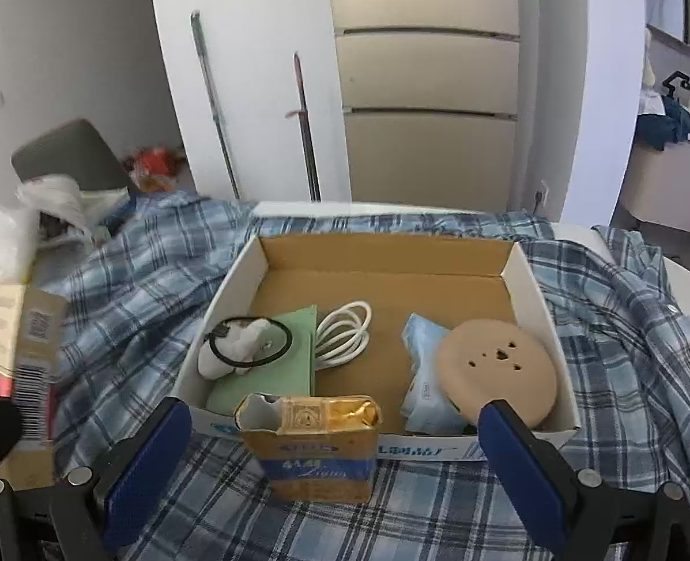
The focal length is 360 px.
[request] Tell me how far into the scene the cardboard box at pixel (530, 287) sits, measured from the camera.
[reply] 25.1 centimeters
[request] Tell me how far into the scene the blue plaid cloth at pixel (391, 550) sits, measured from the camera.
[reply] 14.9 centimeters
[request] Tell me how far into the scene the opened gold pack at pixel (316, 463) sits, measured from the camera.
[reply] 14.4 centimeters
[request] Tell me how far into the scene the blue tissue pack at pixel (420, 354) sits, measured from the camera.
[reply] 21.1 centimeters
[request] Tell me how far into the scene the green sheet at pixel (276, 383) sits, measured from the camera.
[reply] 20.0 centimeters
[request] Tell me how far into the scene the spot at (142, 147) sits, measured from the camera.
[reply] 267.0 centimeters
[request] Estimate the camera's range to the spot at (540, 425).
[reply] 18.7 centimeters
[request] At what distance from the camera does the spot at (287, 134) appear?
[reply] 154.0 centimeters
